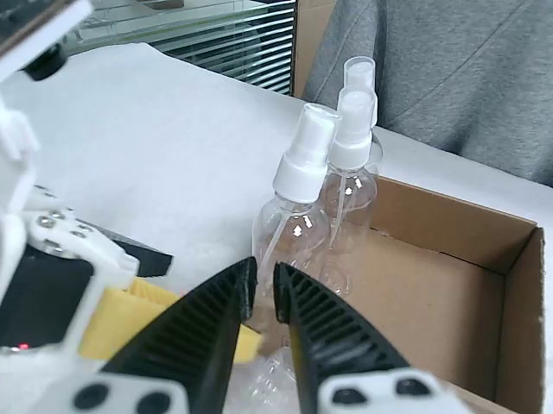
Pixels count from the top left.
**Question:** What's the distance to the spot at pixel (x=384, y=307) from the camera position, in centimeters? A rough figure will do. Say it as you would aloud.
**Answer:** Twenty-eight centimetres.

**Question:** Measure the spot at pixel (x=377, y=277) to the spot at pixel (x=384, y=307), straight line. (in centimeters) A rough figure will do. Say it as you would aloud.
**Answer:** Three centimetres.

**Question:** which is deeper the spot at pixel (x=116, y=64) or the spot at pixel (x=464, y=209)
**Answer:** The spot at pixel (x=116, y=64).

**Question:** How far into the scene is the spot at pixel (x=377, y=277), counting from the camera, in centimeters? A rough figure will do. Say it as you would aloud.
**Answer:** Thirty centimetres.

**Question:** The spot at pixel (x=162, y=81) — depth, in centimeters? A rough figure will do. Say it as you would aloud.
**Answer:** Fifty-six centimetres.

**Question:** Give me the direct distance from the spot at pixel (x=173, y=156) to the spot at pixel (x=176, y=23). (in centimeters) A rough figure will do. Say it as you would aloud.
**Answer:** Fifty-seven centimetres.

